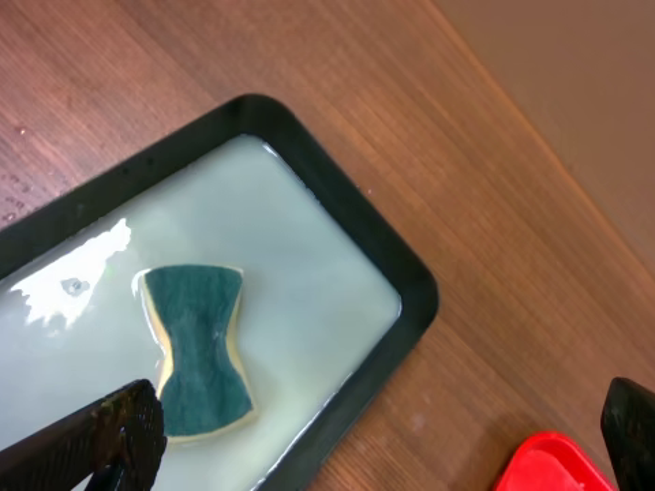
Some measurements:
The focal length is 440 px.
(1) Give the lateral move that would center the gripper on the green-topped sponge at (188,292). (Unit: mm) Digits only. Count right as positive.
Solution: -102
(2) Need the left-right offset of the small black-rimmed tray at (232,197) wrt the fingertips. (Unit: mm) Digits only. Count right as positive.
Solution: -98
(3) find the forward offset of the small black-rimmed tray from the fingertips along the gripper's axis
(Unit: mm) Digits only.
Solution: 204
(4) how far forward must the claw go to be level with the green-topped sponge
(Unit: mm) Digits only.
Solution: 127
